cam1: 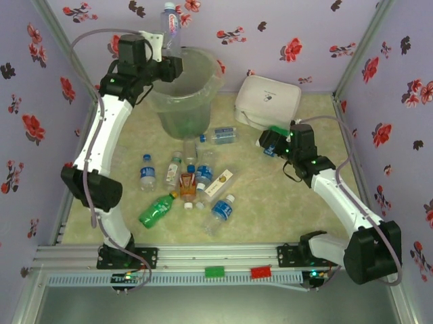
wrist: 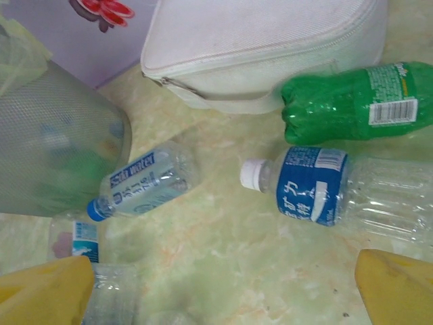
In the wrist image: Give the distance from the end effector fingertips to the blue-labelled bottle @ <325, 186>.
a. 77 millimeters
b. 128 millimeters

b.

